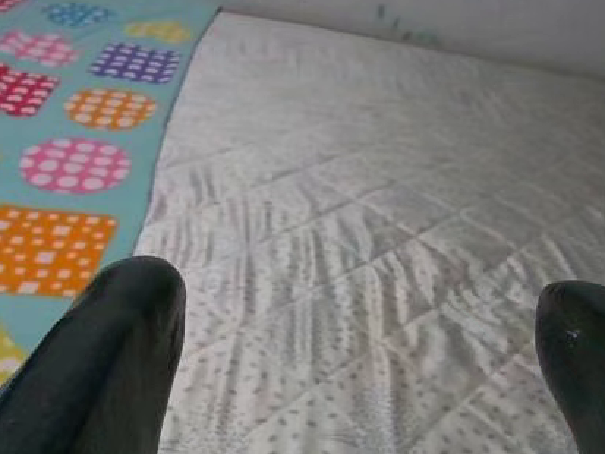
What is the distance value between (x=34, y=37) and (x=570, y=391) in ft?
3.50

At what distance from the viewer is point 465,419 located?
0.50 meters

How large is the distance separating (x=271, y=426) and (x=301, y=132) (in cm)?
53.1

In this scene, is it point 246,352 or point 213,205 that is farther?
point 213,205

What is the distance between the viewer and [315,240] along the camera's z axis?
0.68 m

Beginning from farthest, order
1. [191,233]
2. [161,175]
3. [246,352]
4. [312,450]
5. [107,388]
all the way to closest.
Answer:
1. [161,175]
2. [191,233]
3. [246,352]
4. [312,450]
5. [107,388]

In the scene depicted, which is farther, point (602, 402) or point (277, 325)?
point (277, 325)

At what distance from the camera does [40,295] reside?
1.790 feet

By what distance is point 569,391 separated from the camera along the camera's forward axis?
89mm

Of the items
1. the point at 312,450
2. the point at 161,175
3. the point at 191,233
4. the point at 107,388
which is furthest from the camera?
the point at 161,175

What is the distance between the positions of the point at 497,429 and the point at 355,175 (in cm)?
41.9

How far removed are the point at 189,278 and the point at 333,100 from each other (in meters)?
0.53

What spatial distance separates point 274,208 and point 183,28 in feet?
1.93

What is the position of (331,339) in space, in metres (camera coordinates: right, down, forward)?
(0.028, 0.107, 0.558)

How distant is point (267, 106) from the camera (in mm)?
956

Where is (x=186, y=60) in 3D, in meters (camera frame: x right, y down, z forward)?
(-0.198, -0.283, 1.042)

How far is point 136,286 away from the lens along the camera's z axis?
0.09 meters

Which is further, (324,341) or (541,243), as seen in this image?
(541,243)

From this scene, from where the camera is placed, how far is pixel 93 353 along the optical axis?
0.227 feet

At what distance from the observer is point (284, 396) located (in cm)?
49.4

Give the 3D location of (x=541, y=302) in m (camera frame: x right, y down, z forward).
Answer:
(0.041, 0.013, 0.100)

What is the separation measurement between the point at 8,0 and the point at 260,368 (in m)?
0.90

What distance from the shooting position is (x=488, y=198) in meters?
0.84
